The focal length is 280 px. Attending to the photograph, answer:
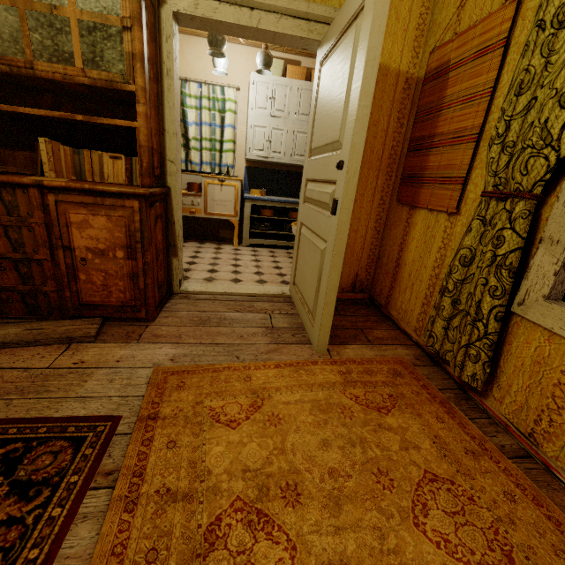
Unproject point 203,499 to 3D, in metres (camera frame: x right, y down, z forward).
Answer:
(-0.28, 0.77, 1.01)

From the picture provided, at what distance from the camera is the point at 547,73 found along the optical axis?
49.5 inches

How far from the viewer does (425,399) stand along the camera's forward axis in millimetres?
1615

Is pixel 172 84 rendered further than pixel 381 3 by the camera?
Yes

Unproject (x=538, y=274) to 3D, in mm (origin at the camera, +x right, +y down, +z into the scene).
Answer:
(1212, -40, 1335)

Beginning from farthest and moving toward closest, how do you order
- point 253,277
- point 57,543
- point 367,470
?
point 253,277
point 367,470
point 57,543

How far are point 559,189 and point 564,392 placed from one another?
902 millimetres

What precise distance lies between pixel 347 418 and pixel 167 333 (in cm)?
133

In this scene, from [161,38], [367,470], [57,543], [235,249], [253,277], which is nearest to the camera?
[57,543]

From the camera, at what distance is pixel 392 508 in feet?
3.42

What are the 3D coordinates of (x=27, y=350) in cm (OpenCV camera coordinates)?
(-152, 41, 168)

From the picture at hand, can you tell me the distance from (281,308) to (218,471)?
1588 mm

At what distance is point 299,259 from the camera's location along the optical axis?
2518mm

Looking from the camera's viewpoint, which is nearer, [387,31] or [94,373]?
[94,373]

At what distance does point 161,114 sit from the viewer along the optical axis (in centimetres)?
216

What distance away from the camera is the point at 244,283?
10.1 ft

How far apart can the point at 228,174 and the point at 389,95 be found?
288 cm

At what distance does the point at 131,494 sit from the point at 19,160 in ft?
7.88

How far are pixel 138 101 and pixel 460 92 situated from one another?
6.79ft

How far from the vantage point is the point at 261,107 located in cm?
412

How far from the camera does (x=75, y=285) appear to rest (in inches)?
77.3

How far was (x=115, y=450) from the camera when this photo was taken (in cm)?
116

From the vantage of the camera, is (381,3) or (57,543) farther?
(381,3)
